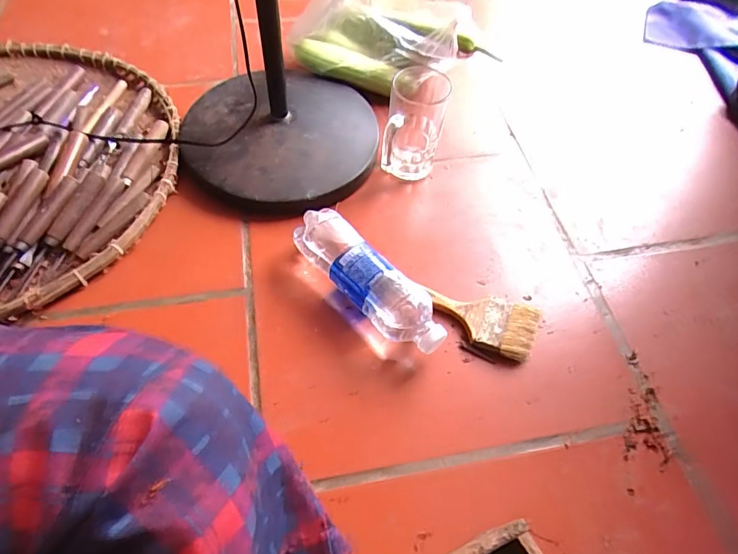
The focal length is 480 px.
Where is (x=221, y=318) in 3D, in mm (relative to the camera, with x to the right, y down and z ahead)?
(-164, 46, 528)

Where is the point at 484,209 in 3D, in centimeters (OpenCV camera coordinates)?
(15.7, -9.2, 64.3)

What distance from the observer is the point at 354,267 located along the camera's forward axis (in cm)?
51.1

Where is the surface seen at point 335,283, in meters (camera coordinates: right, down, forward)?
(-0.037, 0.007, 0.527)

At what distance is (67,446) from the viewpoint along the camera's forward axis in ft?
0.852

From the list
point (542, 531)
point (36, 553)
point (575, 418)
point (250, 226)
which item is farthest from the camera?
point (250, 226)

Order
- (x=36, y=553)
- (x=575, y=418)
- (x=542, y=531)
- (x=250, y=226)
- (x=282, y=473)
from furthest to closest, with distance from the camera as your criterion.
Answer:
(x=250, y=226) → (x=575, y=418) → (x=542, y=531) → (x=282, y=473) → (x=36, y=553)

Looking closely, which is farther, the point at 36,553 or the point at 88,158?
the point at 88,158

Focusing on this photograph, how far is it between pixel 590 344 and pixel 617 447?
115mm

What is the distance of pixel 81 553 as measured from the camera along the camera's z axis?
10.21 inches

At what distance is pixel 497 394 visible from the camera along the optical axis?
496 millimetres

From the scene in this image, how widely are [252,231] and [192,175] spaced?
0.117 m

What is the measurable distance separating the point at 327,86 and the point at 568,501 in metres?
0.621

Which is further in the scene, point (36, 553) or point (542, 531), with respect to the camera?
point (542, 531)

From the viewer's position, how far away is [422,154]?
2.112 ft

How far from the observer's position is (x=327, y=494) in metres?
0.434

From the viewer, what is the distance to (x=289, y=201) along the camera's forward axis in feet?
1.980

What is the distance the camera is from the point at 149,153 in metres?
0.660

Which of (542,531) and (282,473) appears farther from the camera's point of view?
(542,531)

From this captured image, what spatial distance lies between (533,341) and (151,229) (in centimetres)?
48.0

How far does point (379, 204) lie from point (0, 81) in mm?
621

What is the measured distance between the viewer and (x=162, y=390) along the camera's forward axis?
0.282 m

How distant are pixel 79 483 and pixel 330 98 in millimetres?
598
